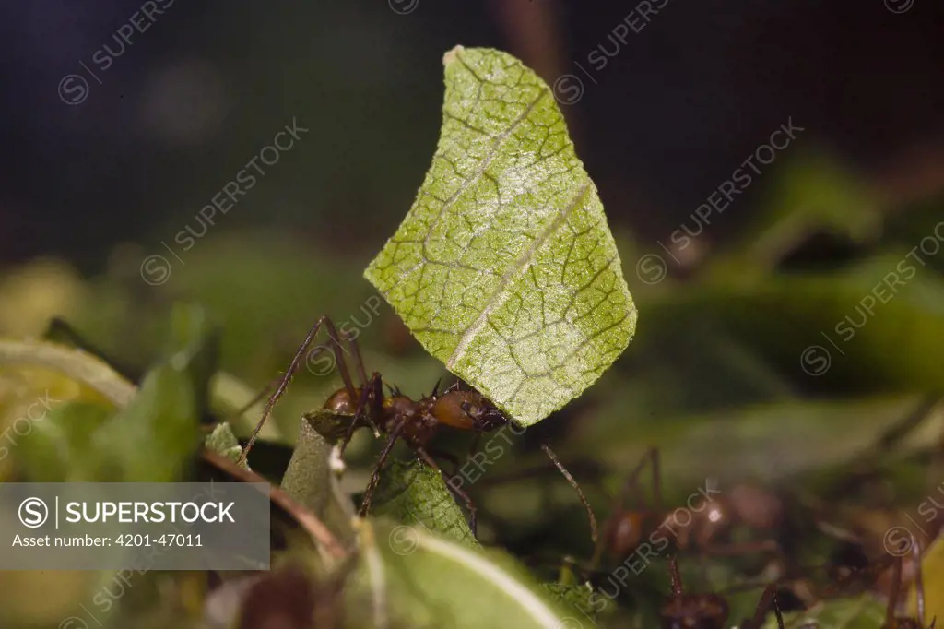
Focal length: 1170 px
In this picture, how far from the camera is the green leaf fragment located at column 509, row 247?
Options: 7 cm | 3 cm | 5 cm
5 cm
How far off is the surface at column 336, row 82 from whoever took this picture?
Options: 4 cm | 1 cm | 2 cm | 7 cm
7 cm
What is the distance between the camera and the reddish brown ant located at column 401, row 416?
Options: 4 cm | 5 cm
5 cm
